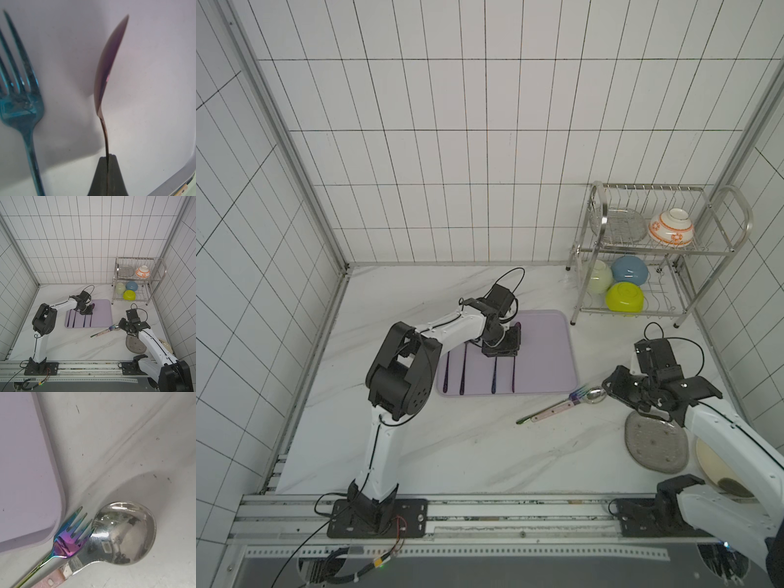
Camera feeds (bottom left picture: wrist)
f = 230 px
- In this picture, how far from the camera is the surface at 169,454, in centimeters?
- Roughly 15.3 cm from the viewpoint.
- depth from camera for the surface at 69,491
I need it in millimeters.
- 191 mm.
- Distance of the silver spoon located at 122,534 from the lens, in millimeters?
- The silver spoon located at 122,534 sits about 151 mm away.
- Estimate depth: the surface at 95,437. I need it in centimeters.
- Somewhere near 17.4 cm.
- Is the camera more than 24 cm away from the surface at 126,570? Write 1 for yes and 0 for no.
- 0
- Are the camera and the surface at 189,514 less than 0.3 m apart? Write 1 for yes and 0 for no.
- 1
